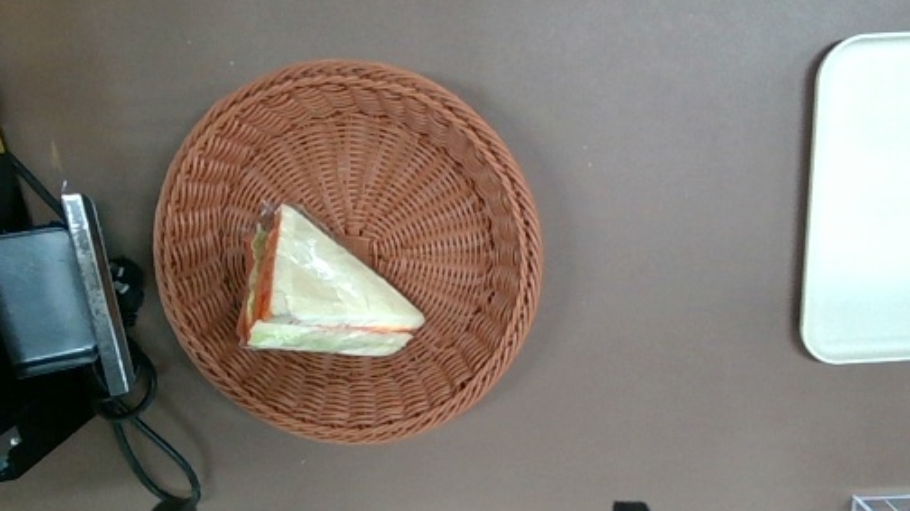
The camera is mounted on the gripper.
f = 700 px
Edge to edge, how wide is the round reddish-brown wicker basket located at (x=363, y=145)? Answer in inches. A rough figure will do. 11
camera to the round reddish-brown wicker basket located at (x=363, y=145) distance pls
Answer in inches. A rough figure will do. 21
